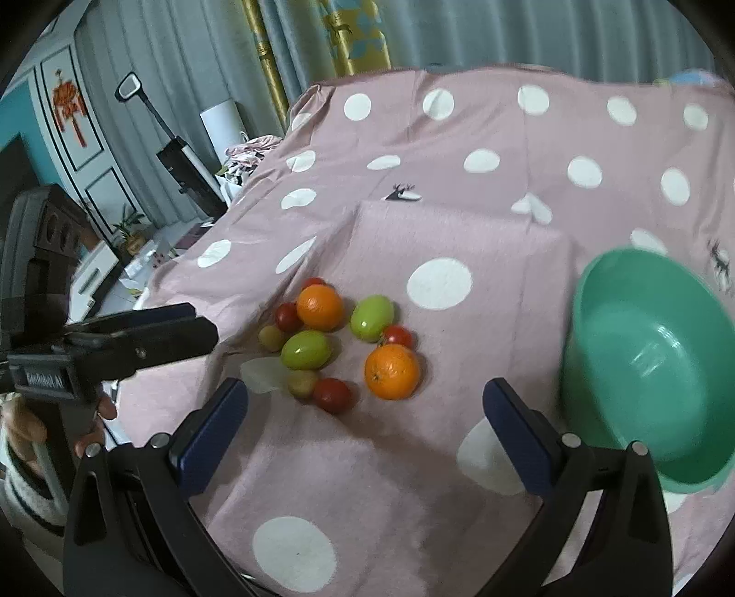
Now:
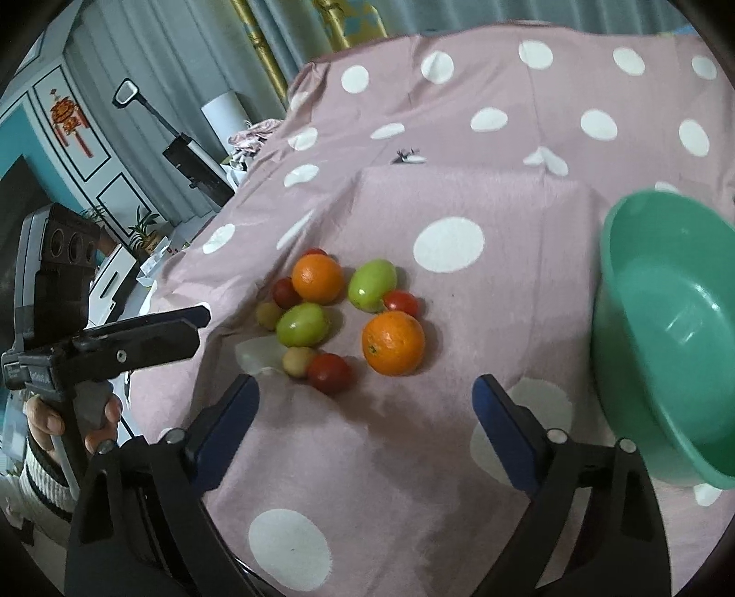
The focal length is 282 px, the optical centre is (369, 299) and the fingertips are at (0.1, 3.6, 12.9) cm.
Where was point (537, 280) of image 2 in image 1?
[516, 322]
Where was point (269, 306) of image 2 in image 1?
[272, 328]
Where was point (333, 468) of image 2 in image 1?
[338, 479]
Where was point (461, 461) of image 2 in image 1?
[451, 473]
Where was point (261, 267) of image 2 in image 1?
[261, 289]
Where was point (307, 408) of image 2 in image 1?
[313, 426]
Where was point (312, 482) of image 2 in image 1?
[317, 491]
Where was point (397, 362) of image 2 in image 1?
[396, 389]
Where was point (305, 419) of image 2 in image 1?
[312, 435]
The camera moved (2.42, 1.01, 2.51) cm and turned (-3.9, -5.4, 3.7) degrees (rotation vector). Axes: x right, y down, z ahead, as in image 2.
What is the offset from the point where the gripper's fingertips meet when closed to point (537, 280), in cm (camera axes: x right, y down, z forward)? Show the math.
In image 1: (516, 322)
Lens distortion: too large to triangulate
Estimated depth ≈ 18.0 cm
Right of the camera ≈ 12.3 cm
Down from the camera ≈ -1.4 cm
Offset = (right, down, depth) - fingertips = (12.3, -1.4, 18.0) - (0.1, 3.6, 12.9) = (12.2, -5.0, 5.1) cm
Would closing now pinch that exact spot? no
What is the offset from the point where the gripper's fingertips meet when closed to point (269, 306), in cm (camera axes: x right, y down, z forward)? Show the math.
In image 1: (272, 328)
Lens distortion: small
Without the rotation = (272, 328) rotated by (3.9, 5.4, -3.7) degrees = (303, 313)
Shift in x = 303 - 269 = 34 px
Pixels from centre = 303 - 369 = -66 px
Depth = (focal length * move right - pixels from centre * move ahead) / shift = (282 * 2.42 - (-66) * 2.51) / 34 = (682.44 - (-165.66)) / 34 = 848.1 / 34 = 24.9 cm
Right of the camera ≈ -9.2 cm
Down from the camera ≈ 0.6 cm
Offset = (right, down, depth) - fingertips = (-9.2, 0.6, 24.9) - (0.1, 3.6, 12.9) = (-9.3, -3.0, 12.0) cm
Would closing now pinch that exact spot? no
